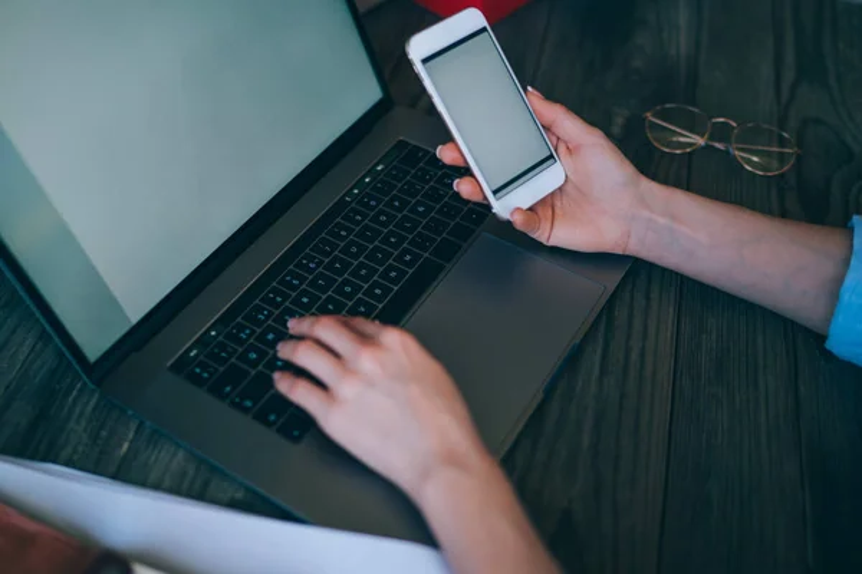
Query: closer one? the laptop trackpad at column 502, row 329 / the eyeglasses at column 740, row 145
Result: The laptop trackpad.
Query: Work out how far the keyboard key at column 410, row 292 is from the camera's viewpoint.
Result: Approx. 0.648 m.
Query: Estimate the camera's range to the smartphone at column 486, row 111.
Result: Approx. 0.665 m.
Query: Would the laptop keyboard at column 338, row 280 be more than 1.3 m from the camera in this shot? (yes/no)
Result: No.
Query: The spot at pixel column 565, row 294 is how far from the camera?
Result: Approx. 0.645 m.
